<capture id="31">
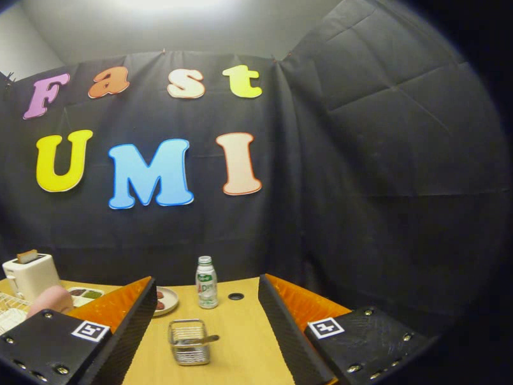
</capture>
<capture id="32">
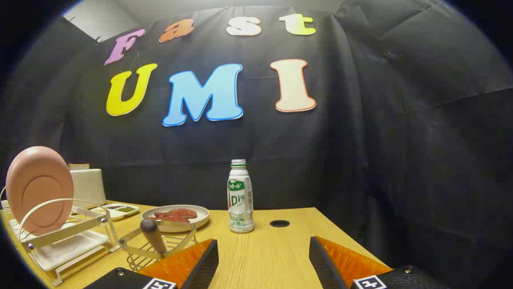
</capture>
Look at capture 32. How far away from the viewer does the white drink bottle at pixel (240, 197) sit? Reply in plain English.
39.8 centimeters or so.
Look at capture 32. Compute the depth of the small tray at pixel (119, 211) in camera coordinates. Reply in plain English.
About 45.1 centimeters from the camera.
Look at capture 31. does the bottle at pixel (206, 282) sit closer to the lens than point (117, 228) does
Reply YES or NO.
YES.
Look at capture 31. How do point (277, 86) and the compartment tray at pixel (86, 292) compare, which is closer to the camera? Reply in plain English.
The compartment tray at pixel (86, 292) sits closer.
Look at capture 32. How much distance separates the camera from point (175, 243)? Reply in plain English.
Maybe 29.1 centimeters.
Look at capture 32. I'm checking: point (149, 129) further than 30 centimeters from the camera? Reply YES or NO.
YES.
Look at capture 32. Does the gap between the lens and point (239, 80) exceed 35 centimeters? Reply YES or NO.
YES.
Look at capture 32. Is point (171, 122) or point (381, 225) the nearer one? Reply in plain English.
Point (381, 225) sits closer.
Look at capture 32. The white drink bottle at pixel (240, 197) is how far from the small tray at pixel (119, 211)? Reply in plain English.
Estimated: 43.1 centimeters.
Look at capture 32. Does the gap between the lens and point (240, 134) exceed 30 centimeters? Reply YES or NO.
YES.
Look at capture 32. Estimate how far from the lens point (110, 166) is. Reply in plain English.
Estimated at 66.8 centimeters.
